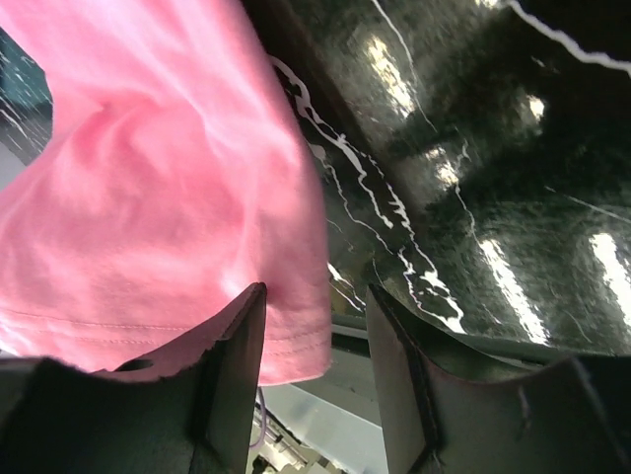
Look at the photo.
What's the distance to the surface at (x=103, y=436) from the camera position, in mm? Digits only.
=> 44
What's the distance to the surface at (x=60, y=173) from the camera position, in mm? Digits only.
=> 180
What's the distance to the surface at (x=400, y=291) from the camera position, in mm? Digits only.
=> 182
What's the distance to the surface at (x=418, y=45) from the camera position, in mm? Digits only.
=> 95
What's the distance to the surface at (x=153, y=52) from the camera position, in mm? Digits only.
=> 141
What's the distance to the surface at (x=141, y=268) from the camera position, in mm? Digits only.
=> 165
